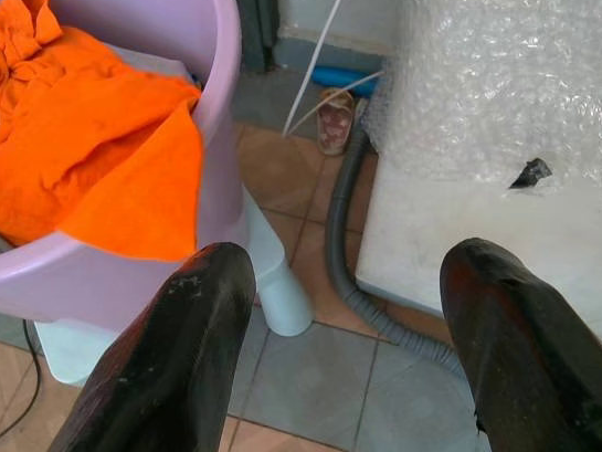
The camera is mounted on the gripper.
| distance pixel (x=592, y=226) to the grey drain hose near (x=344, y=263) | 0.501 m |
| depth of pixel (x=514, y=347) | 0.066 m |
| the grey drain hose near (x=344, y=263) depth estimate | 0.838 m |
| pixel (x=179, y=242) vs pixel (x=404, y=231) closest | Pixel (x=179, y=242) |
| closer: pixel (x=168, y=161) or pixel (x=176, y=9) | Pixel (x=168, y=161) |
